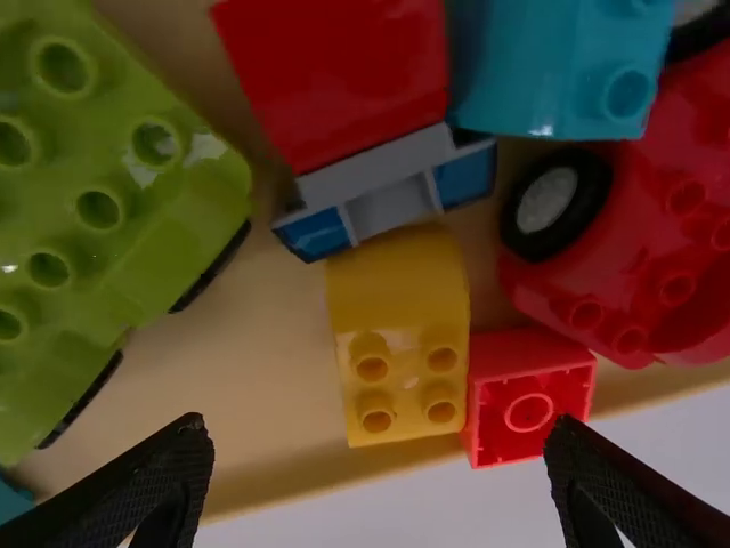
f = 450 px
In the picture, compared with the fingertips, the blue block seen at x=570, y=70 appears higher.
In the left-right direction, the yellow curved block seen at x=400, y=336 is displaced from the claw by 0.6 centimeters to the right.
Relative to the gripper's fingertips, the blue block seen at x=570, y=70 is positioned 3.2 centimeters to the right, 7.1 centimeters up and 1.0 centimeters forward.
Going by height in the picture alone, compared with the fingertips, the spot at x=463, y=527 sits lower.
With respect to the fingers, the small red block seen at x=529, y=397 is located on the right.
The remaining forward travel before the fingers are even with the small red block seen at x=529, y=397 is 2.0 centimeters.
